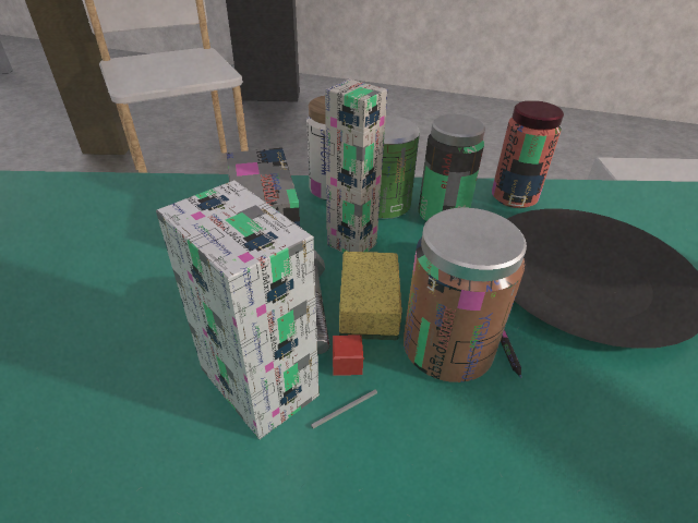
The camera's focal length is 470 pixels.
In the comparison between the box at <247, 300> and the plate at <605, 280>, the closer to the camera is the box.
The plate at <605, 280> lies at a distance from the jar at <450, 163> of about 21 cm.
Of the surface at <590, 135> and the jar at <450, 163>, the more remote from the camera is the surface at <590, 135>.
Along the camera's viewing axis, the surface at <254, 432> is 37 cm out.
The surface at <470, 133> sits 51 cm from the camera.
In the depth comparison of the surface at <401, 149> and the surface at <261, 501>, the closer one is the surface at <261, 501>.
In camera coordinates, the surface at <236, 229> has a depth of 29 cm.
